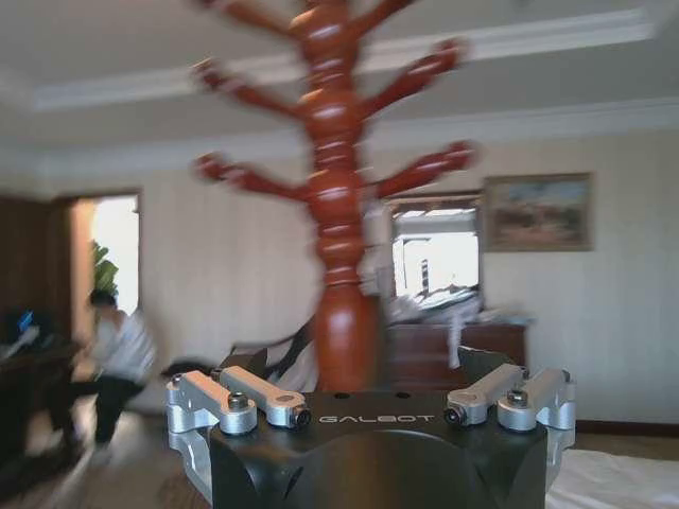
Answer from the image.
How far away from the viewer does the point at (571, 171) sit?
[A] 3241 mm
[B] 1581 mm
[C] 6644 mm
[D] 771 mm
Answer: A
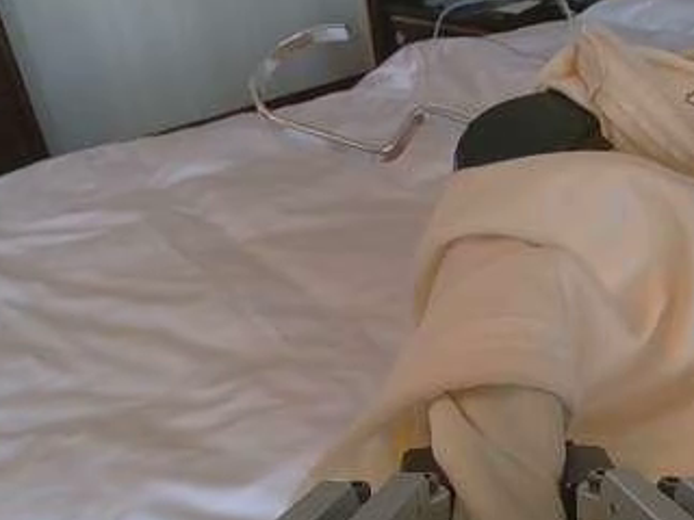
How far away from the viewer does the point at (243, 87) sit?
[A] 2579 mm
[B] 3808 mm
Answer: B
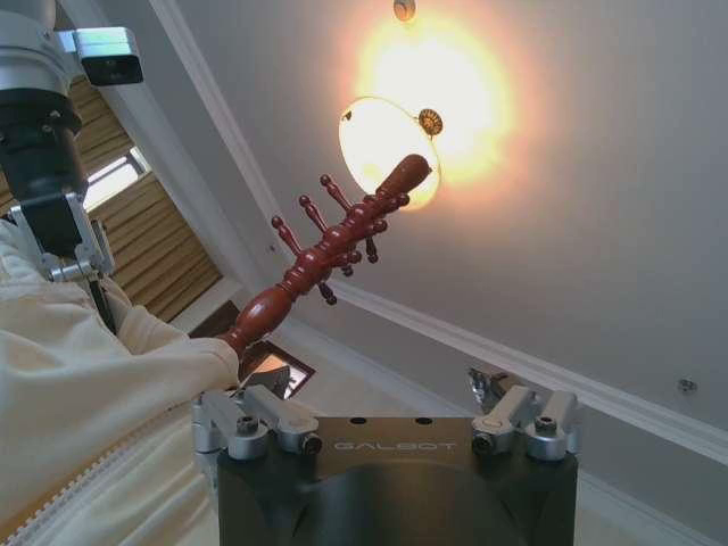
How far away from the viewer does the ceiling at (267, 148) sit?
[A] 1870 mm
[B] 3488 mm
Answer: B
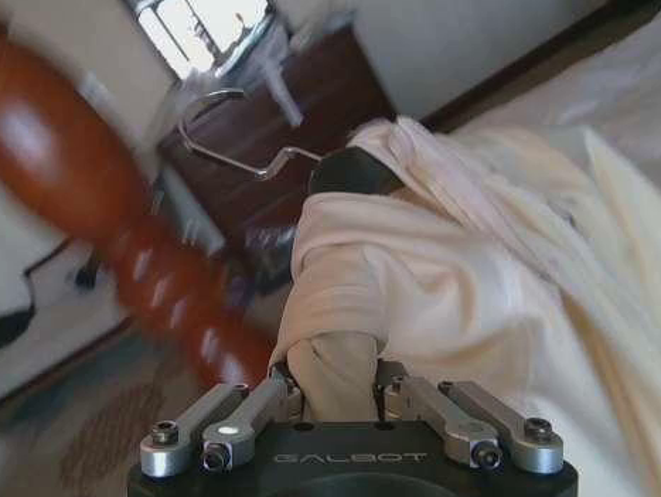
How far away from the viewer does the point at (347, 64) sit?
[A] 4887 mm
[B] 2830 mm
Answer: B
